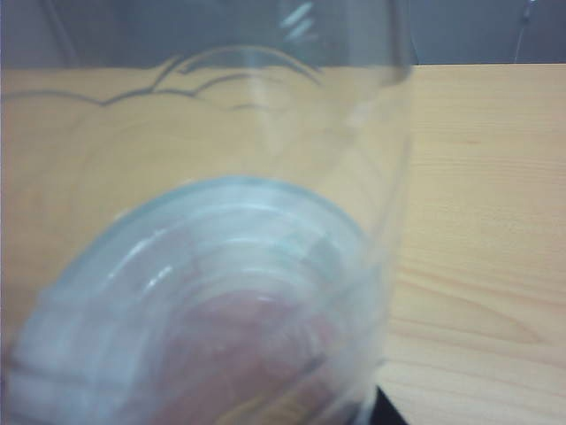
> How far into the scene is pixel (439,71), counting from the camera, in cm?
47.2 cm
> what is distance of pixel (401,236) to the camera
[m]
0.259 m
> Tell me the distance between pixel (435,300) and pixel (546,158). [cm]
16.9 cm
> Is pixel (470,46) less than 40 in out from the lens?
nope
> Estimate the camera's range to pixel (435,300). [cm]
21.6 cm
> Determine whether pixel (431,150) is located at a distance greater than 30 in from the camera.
nope
